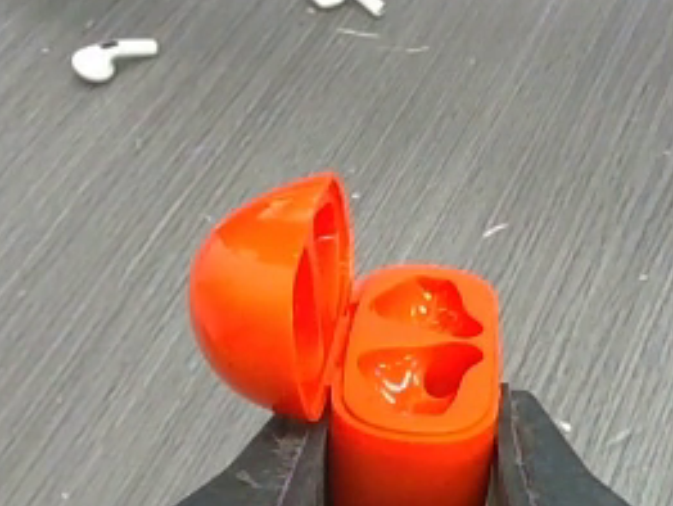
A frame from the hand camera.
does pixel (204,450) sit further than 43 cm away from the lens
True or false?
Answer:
false
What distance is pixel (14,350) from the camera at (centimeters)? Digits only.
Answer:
32.7
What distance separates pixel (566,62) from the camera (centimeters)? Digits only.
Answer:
38.3
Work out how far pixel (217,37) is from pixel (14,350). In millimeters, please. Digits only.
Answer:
155
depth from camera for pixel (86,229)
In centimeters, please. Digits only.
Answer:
35.6
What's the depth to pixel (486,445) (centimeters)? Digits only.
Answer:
11.7
